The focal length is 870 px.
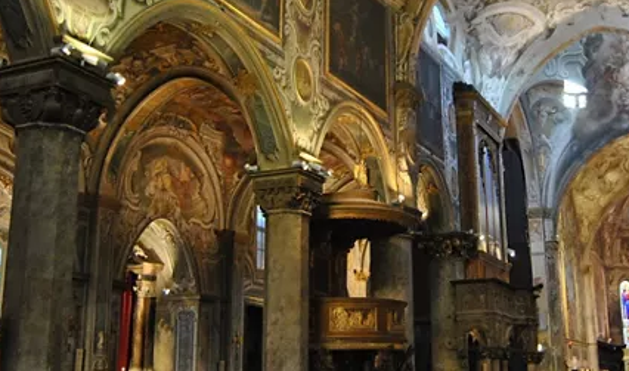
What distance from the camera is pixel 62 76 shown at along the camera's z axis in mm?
10638

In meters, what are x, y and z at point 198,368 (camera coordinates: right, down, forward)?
(-2.80, 4.44, 21.86)

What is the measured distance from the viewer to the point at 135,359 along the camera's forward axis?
71.3 ft

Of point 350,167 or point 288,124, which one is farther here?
point 350,167

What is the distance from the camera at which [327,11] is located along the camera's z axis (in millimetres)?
18005

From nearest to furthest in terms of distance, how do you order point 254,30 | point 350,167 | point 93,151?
1. point 254,30
2. point 93,151
3. point 350,167

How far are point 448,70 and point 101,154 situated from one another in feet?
38.2

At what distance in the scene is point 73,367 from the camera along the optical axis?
17.7 meters

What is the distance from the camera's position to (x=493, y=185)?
1110 inches

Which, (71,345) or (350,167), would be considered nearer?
(71,345)

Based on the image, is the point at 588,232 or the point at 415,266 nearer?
the point at 415,266

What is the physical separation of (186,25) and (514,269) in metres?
21.4

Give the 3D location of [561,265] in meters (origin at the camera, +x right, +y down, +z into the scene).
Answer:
(10.80, 3.48, 37.87)

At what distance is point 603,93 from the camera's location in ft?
116

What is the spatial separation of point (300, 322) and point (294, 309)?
26 cm

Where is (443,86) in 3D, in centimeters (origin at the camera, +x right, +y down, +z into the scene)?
(381, -292, 2549)

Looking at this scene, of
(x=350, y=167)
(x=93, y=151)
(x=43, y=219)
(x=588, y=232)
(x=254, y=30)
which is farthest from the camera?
(x=588, y=232)

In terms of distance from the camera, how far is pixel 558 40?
96.0ft

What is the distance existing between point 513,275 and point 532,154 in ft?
19.3

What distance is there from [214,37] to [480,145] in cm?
1451

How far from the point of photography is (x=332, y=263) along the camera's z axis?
19.5 meters

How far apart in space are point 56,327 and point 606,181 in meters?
36.6

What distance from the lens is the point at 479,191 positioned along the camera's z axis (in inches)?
1014
